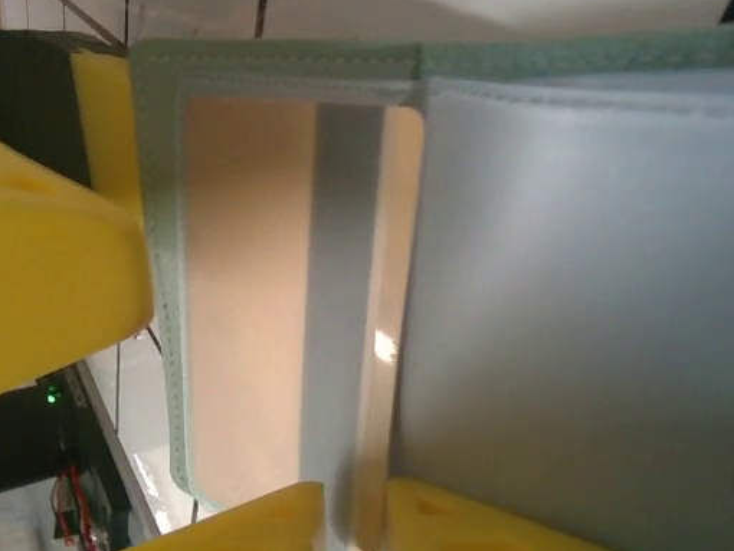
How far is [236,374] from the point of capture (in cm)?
10.8

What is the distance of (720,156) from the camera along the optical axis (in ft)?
0.177

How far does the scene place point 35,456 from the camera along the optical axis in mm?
338

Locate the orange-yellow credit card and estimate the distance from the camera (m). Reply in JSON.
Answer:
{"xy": [249, 279], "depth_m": 0.099}

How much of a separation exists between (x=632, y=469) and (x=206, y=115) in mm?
82

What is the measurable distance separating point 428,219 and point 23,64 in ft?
0.346

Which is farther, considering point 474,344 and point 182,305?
point 182,305

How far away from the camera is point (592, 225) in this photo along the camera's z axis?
0.062 metres

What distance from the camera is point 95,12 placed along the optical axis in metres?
0.235

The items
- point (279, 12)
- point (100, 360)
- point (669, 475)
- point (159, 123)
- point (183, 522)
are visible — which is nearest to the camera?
point (669, 475)

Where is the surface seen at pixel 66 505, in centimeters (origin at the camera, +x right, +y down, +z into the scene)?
(-19.7, 15.1, 35.6)

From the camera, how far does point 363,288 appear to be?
8.3 centimetres

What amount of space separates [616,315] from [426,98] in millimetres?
34

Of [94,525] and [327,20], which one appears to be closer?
[327,20]

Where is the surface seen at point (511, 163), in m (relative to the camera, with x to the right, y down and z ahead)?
(0.016, -0.013, 0.066)

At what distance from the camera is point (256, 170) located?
9.2cm

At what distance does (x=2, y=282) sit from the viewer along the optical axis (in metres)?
0.060

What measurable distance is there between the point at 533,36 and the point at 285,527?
0.072m
